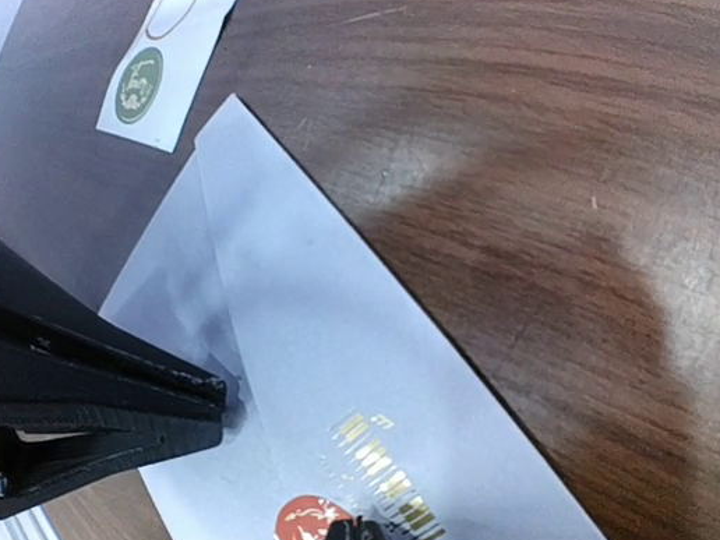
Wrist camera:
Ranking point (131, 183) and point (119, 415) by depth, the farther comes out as point (131, 183).
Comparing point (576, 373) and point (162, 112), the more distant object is point (162, 112).
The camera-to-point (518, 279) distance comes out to 0.085 metres.
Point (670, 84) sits 0.072 metres from the camera.
